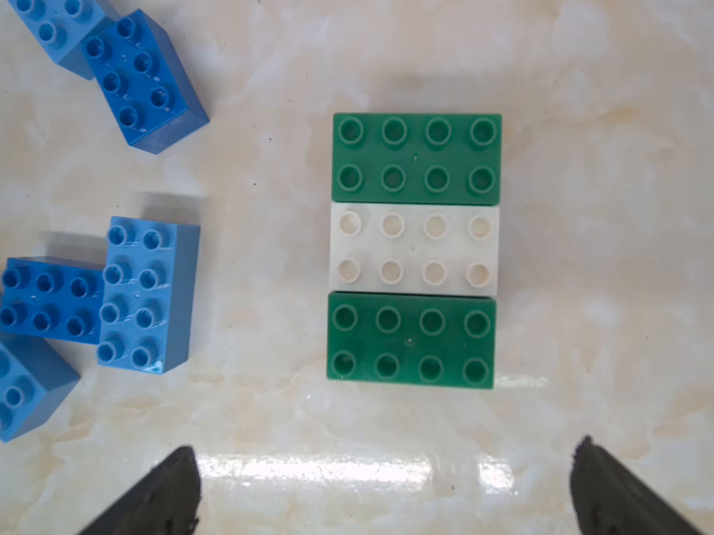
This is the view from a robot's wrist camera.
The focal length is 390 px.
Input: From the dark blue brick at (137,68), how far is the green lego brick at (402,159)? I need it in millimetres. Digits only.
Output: 123
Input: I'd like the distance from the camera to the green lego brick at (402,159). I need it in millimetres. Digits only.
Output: 146
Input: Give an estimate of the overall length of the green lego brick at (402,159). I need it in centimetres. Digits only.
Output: 6.3
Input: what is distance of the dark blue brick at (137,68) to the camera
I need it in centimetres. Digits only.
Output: 16.7
